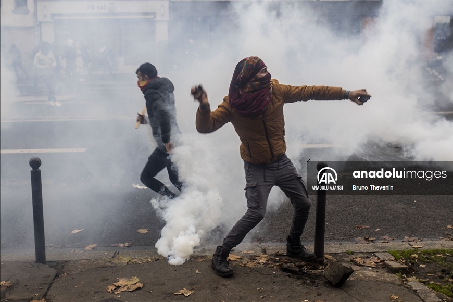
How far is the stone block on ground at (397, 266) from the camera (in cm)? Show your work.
Edge pixels: (383, 263), (408, 269)
True span ≈ 19.6 cm
Span in the image = √((408 − 383)² + (269 − 263)²) = 26 px
Focal length ≈ 460 px
Depth = focal length × true span ÷ span in the image = 460 × 19.6 ÷ 26 = 346.8 cm
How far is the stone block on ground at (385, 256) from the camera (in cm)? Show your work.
Edge pixels: (373, 253), (394, 259)
True span ≈ 17.9 cm
Span in the image = √((394 − 373)² + (259 − 253)²) = 22 px
Depth = focal length × true span ÷ span in the image = 460 × 17.9 ÷ 22 = 374.3 cm
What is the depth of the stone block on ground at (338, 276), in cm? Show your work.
Edge pixels: (350, 266), (334, 286)
True span ≈ 17.3 cm
Span in the image = √((350 − 334)² + (286 − 266)²) = 26 px
Depth = focal length × true span ÷ span in the image = 460 × 17.3 ÷ 26 = 306.1 cm
